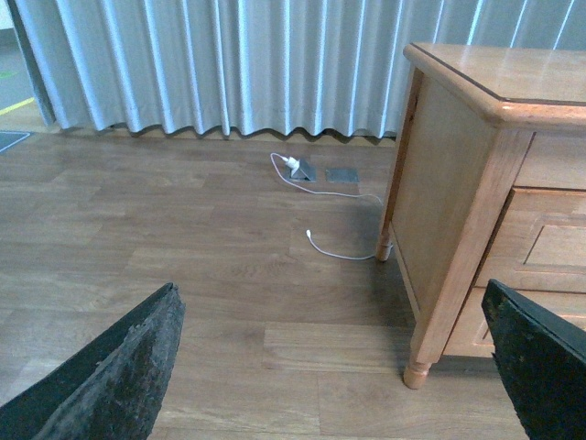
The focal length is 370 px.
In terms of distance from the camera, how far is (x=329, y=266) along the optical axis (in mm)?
961

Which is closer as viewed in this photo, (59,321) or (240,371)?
(240,371)

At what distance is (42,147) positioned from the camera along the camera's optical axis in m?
1.53

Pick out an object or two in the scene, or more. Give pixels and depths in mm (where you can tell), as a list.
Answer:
- floor socket [302,169]: 1441 mm
- white cable [332,254]

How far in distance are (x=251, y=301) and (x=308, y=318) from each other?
0.14 metres

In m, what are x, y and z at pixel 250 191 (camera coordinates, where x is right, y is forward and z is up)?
(-0.148, 1.279, 0.120)

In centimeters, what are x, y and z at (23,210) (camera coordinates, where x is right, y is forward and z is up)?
(-84.1, 112.9, 4.7)

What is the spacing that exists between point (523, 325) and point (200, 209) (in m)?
1.14

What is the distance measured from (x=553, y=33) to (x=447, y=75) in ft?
4.46

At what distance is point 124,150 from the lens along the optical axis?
5.023 ft

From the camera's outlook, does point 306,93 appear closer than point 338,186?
No

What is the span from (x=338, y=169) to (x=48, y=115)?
132.6 centimetres

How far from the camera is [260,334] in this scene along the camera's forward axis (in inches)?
30.30

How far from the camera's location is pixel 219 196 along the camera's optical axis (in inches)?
48.82

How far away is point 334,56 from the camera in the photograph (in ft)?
5.01

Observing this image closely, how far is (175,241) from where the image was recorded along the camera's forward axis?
3.362 ft

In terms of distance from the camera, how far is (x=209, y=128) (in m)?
1.68

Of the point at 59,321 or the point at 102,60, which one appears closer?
the point at 59,321
